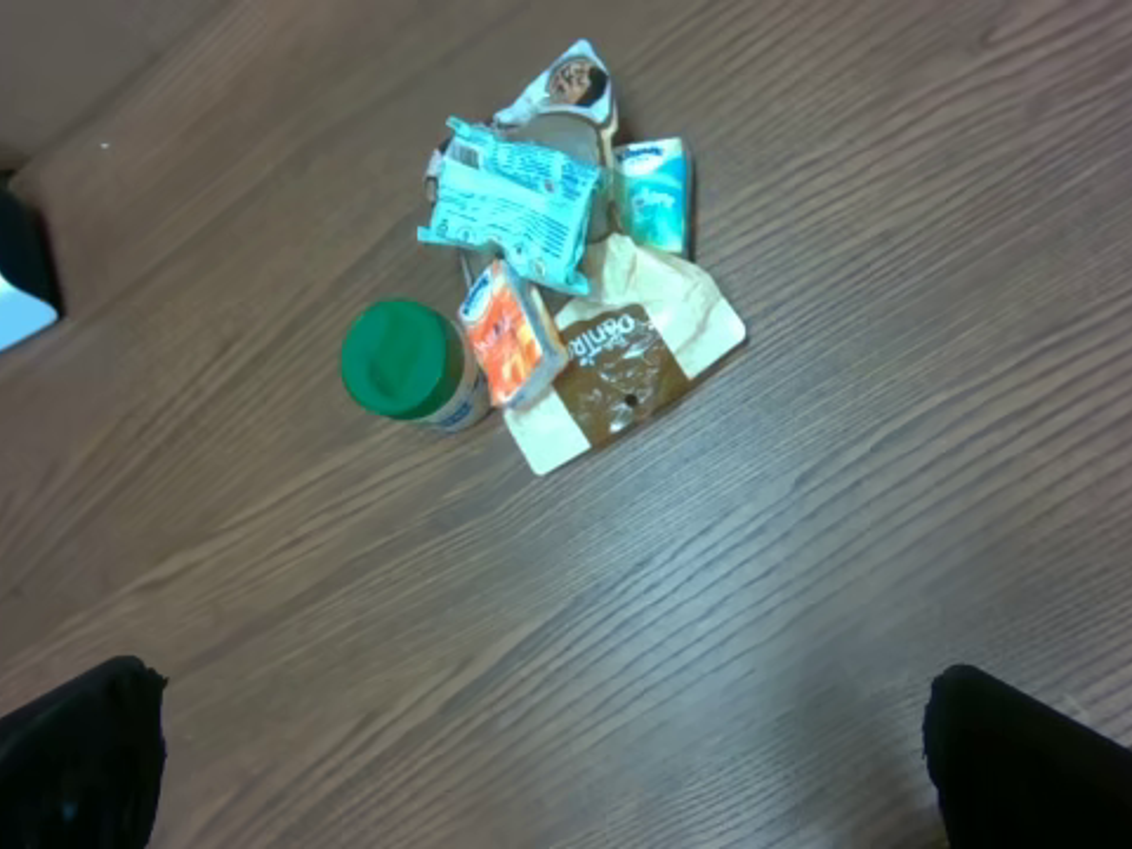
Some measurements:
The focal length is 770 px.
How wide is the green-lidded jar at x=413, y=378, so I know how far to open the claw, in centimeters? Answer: 8.2cm
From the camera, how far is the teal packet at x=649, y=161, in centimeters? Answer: 45.1cm
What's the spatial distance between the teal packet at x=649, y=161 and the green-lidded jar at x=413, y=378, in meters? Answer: 0.189m
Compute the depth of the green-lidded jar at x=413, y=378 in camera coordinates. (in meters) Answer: 0.415m
